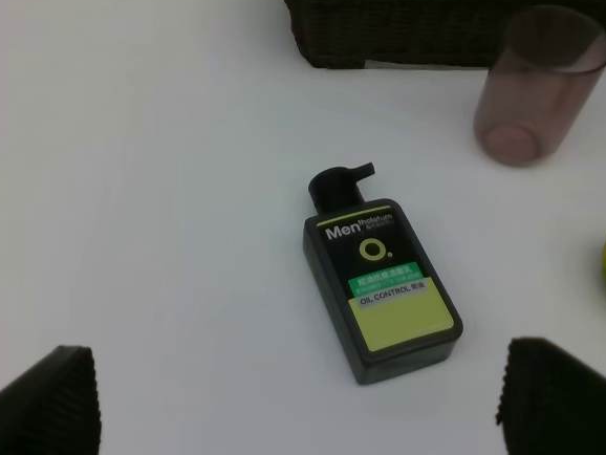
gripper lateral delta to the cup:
16.1 centimetres to the right.
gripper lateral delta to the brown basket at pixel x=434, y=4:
11.2 centimetres to the right.
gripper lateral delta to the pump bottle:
5.6 centimetres to the right.
